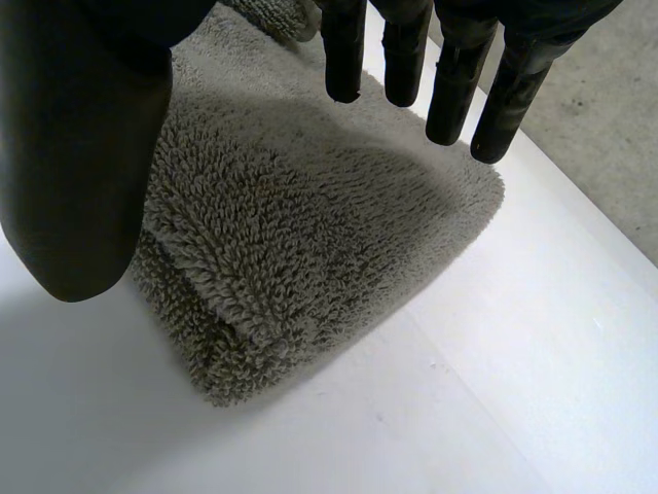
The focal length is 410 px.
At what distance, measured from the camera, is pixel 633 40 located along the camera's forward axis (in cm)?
52.1

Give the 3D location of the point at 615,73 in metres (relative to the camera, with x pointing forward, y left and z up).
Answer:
(0.540, -0.391, 0.229)

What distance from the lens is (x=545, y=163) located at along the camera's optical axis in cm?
57.2

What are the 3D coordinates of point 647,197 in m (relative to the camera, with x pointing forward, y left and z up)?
(0.555, -0.446, 0.064)

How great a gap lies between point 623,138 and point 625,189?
0.07m

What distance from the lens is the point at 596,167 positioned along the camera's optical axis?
581mm

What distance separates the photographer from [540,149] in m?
0.60

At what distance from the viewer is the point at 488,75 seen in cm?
63.1

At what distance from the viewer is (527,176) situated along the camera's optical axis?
48.7 cm

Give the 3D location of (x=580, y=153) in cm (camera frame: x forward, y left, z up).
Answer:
(58.8, -37.3, 13.1)

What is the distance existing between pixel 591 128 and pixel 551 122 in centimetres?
5.3

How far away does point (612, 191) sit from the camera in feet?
1.90

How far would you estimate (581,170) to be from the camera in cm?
59.3

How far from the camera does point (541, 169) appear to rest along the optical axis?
0.54 metres

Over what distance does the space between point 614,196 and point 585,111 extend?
12.8 cm
